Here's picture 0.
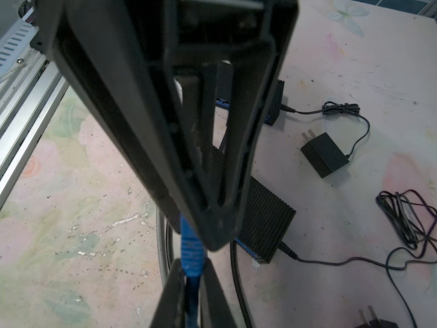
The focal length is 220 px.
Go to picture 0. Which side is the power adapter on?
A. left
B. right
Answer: B. right
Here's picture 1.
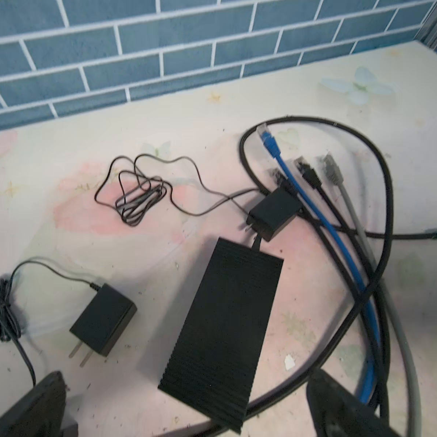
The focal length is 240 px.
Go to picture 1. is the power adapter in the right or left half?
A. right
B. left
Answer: B. left
